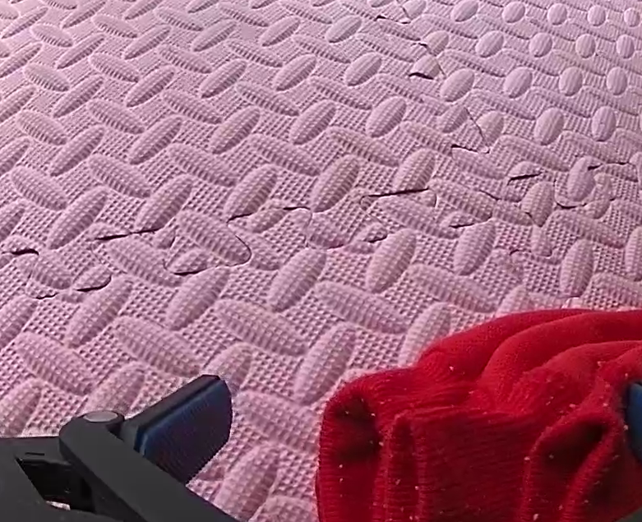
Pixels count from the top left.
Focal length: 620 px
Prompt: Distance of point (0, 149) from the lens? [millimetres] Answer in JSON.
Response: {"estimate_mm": 252}

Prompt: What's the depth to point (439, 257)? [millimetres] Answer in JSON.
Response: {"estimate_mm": 243}

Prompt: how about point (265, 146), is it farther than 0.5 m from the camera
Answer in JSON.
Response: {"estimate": false}

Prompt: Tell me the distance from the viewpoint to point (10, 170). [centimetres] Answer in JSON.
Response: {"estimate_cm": 24.7}

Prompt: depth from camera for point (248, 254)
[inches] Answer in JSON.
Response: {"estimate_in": 9.3}

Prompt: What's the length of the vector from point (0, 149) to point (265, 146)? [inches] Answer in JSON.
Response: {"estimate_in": 5.0}

